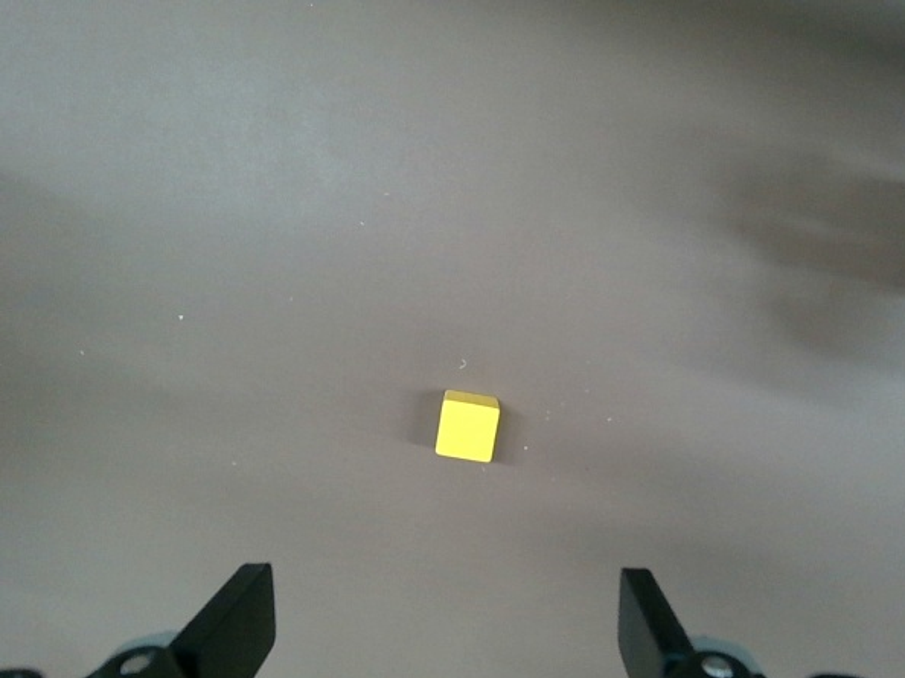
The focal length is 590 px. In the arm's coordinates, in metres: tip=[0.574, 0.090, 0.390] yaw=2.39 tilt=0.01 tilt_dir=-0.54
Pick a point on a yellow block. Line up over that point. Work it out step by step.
Yellow block: at (468, 415)
Spot straight below the gripper: (481, 381)
Offset right in the image ~ -0.010 m
Offset up in the image ~ -0.022 m
Image right, in the arm's axes = (cos(yaw), sin(yaw)) = (cos(2.39), sin(2.39)) = (-0.731, 0.683)
Image up, in the arm's axes = (-sin(yaw), cos(yaw)) = (-0.683, -0.731)
Move = offset right * image right + offset up * image up = -0.010 * (-0.731, 0.683) + (-0.022) * (-0.683, -0.731) = (0.022, 0.009) m
Goal = tip + move = (0.574, 0.090) + (0.022, 0.009) = (0.596, 0.099) m
Distance to move = sqrt(0.022**2 + 0.009**2) = 0.024 m
Lined up before the move (within 0.02 m)? 0.024 >= 0.02, so no
